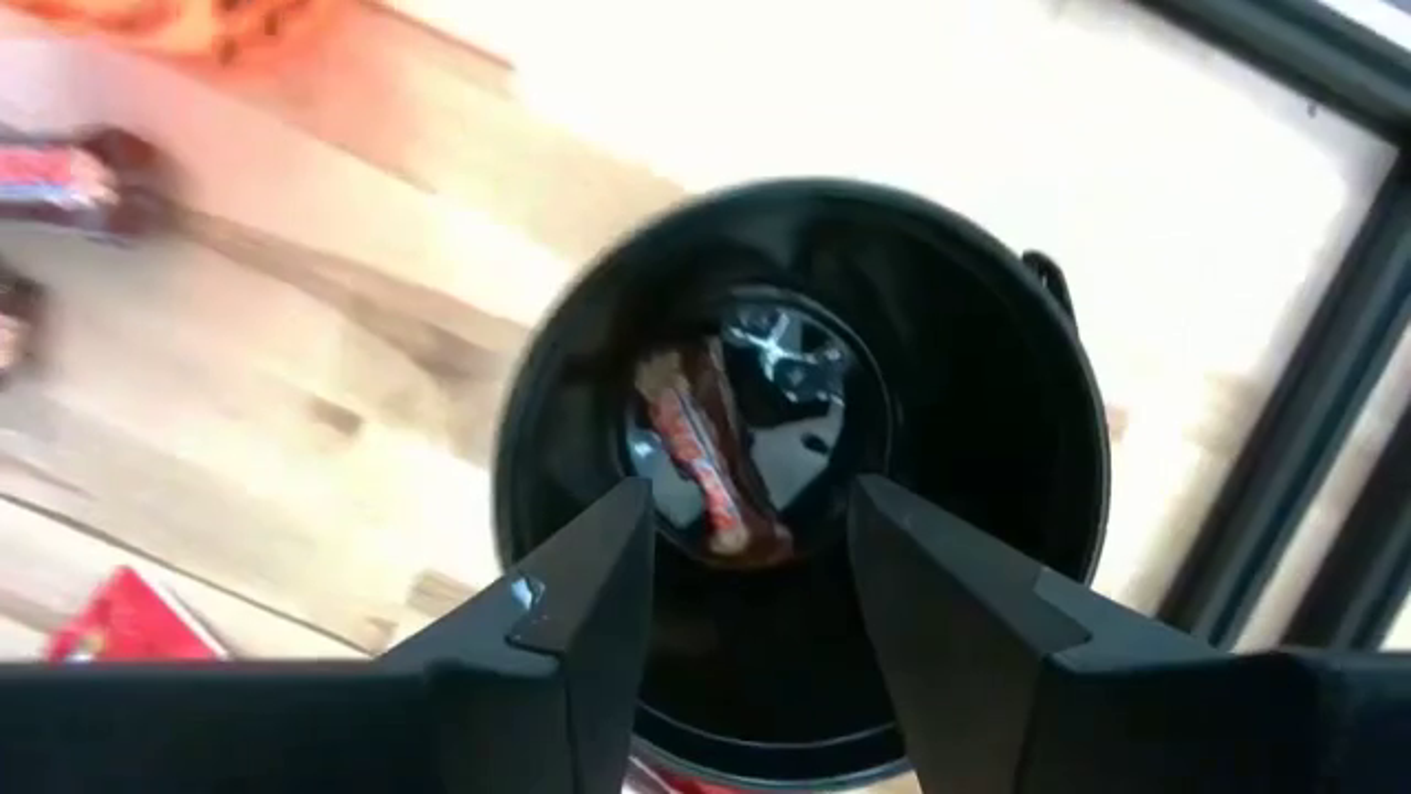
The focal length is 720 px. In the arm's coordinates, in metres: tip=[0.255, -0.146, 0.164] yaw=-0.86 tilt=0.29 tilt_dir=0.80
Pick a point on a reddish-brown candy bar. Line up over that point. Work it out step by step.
Reddish-brown candy bar: at (711, 459)
Where the gripper would land: (744, 416)
Offset right in the picture ≈ -0.012 m
Offset up in the picture ≈ -0.014 m
Picture right, in the arm's axes = (cos(yaw), sin(yaw)) = (cos(-0.86), sin(-0.86)) = (0.652, -0.758)
Picture up, in the arm's axes = (-sin(yaw), cos(yaw)) = (0.758, 0.652)
Move = offset right · picture right + offset up · picture up = -0.012 · (0.652, -0.758) + (-0.014) · (0.758, 0.652) = (-0.018, 0.000) m
Target = tip + move = (0.255, -0.146) + (-0.018, 0.000) = (0.237, -0.146) m
Length of the move = √((-0.018)² + 0.000²) = 0.018 m
Lined up to begin with (within 0.02 m)? 0.018 < 0.02, so yes
